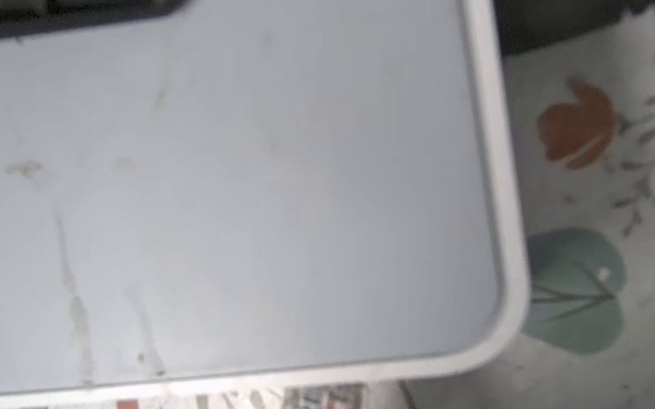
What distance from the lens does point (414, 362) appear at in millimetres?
72

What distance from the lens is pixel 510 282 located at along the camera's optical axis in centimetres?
6.9

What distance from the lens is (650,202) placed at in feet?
0.276

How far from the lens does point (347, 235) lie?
7.6 cm

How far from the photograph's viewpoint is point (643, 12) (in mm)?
82

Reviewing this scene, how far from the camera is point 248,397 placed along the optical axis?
0.111 metres

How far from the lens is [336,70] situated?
0.076 meters

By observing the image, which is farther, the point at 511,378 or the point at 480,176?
the point at 511,378

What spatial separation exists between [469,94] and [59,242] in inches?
2.75

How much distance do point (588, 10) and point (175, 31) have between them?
0.059 m

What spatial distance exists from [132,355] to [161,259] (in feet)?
0.057

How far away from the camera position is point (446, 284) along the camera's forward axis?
0.233 ft

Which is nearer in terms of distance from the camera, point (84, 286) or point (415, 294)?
point (415, 294)

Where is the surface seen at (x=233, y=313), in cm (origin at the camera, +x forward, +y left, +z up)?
(8.2, 1.4, -1.6)

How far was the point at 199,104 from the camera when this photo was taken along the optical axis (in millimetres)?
83

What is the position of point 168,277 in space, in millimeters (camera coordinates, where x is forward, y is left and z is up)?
(86, 25, -11)

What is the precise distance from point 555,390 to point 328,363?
4.3 centimetres

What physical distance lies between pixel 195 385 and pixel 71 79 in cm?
5.0

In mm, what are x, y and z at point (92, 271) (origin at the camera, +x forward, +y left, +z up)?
(92, 40, -11)

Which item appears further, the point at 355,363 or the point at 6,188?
the point at 6,188

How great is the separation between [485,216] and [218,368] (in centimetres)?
4.6
